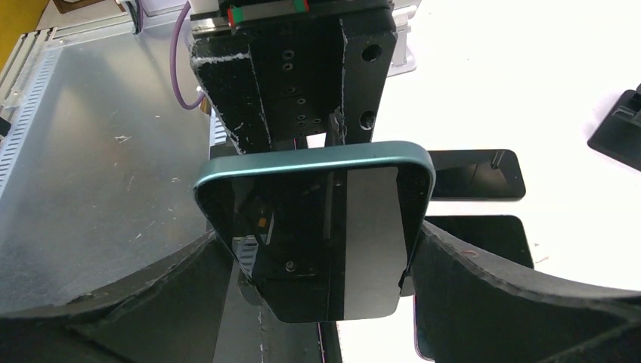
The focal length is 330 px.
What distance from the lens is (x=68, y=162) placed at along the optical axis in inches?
20.53

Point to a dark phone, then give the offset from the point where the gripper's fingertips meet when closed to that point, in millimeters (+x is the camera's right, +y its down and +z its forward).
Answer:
(476, 174), offset (196, -30, 258)

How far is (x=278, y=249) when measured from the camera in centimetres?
12.1

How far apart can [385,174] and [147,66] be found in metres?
0.671

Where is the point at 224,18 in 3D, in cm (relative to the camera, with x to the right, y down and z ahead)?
(-3.6, -6.2, 12.1)

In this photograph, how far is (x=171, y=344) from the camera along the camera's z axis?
2.94 inches

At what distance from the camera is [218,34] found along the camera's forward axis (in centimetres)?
12.0

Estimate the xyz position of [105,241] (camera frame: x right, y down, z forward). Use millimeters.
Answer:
(-292, 78, 439)

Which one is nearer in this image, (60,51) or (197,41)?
(197,41)

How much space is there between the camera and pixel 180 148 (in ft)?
1.652

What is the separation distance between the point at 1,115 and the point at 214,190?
2.467 ft

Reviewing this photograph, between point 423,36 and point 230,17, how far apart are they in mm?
516

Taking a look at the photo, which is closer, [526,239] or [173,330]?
[173,330]

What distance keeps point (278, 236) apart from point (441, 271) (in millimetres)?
55

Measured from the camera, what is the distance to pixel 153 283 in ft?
0.254

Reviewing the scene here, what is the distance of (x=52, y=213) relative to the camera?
0.475 metres

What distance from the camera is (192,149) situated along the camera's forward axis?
49.8 cm

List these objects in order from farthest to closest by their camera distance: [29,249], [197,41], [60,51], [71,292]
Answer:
[60,51], [29,249], [71,292], [197,41]
